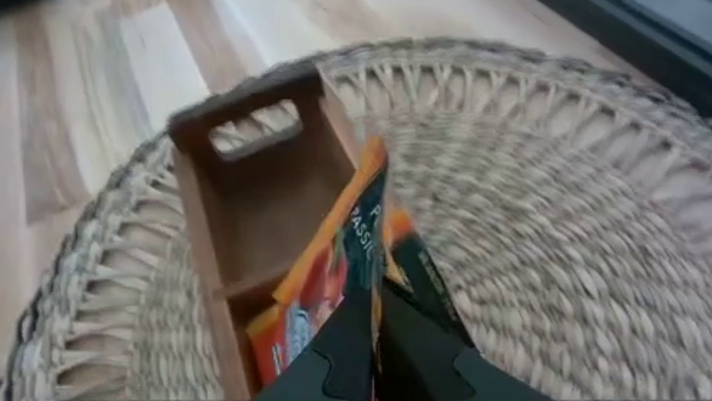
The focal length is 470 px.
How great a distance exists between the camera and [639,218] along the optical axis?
21.8cm

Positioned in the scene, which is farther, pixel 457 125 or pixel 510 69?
pixel 510 69

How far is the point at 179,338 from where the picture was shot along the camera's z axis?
205 millimetres

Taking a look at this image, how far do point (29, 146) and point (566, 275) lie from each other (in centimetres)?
33.4

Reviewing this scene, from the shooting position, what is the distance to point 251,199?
22.0 cm

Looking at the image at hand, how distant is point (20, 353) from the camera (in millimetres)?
206

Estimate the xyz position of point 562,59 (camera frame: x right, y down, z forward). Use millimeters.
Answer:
(120, -82, 284)

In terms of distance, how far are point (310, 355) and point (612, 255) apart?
0.183m

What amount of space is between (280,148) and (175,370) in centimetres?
11.1

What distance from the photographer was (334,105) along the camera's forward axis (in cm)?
20.4

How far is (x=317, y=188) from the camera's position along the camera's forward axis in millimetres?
220

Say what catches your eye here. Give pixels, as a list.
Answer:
- orange sachet (358,229)

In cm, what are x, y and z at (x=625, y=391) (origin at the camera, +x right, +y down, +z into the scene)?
(10.0, 7.2, 17.6)

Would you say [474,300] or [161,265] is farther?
[161,265]

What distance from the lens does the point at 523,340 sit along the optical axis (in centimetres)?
19.1

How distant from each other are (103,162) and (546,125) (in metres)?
0.261

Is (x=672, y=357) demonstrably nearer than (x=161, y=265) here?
Yes

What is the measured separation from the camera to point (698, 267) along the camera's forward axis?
7.97 inches
